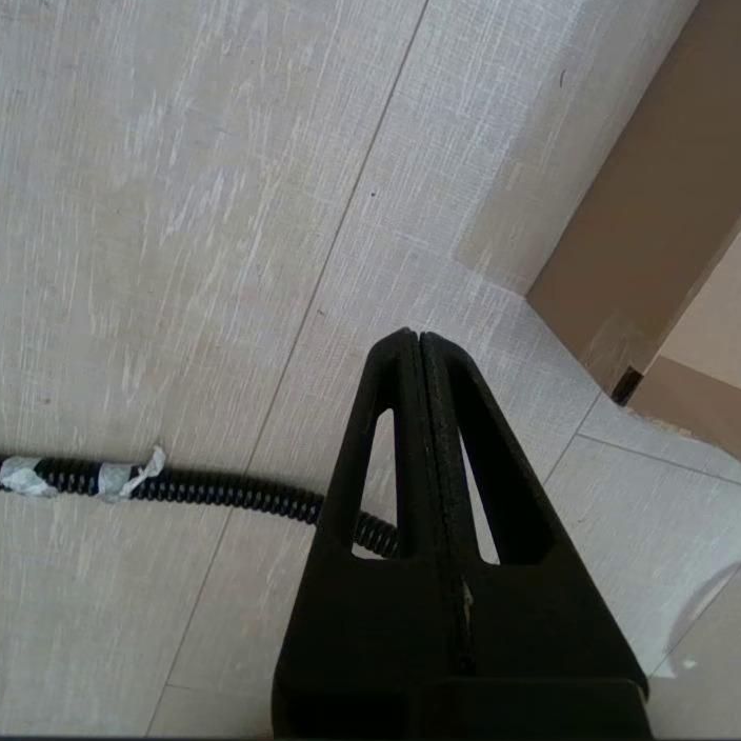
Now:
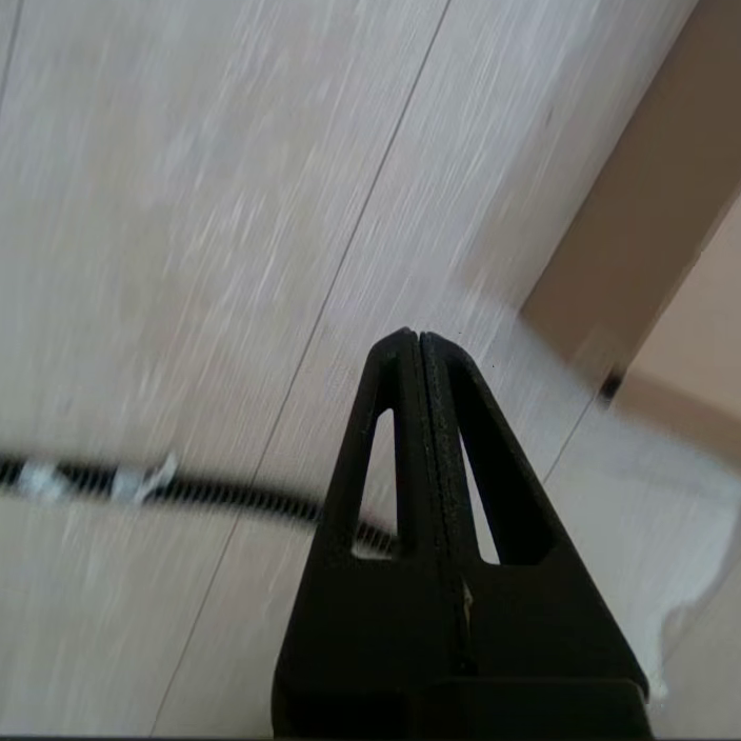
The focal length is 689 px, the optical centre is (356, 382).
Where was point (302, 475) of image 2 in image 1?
[298, 465]
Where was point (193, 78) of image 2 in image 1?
[162, 39]
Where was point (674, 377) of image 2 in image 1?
[695, 358]
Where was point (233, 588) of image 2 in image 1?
[229, 579]
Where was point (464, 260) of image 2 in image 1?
[468, 236]
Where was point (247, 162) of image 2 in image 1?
[227, 133]
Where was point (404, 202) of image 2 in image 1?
[402, 174]
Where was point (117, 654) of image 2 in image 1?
[113, 644]
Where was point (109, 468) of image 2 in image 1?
[94, 464]
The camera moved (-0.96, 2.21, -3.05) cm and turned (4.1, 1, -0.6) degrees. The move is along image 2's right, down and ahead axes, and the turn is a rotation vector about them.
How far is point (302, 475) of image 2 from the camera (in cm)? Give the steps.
In image 1: (298, 465)
Lens distortion: small
Without the rotation = (298, 465) rotated by (-4.1, -1, 0.6) degrees = (284, 515)
Shift in y = 515 - 475 = 40 px
Pixels from centre = 515 - 382 = 133 px
Depth = (focal length · move down - pixels from centre · move ahead) / shift = (689 · 2.21 - 133 · (-3.05)) / 40 = (1522.69 - (-405.65)) / 40 = 1928.34 / 40 = 48.2 cm
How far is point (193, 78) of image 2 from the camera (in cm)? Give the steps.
In image 1: (162, 39)
Lens distortion: small
Without the rotation = (162, 39) rotated by (-4.1, -1, 0.6) degrees = (159, 95)
Shift in x = 159 - 193 = -34 px
Pixels from centre = 159 - 356 = -197 px
Depth = (focal length · move right - pixels from centre · move ahead) / shift = (689 · (-0.96) - (-197) · (-3.05)) / (-34) = (-661.44 - 600.85) / (-34) = -1262.29 / (-34) = 37.1 cm
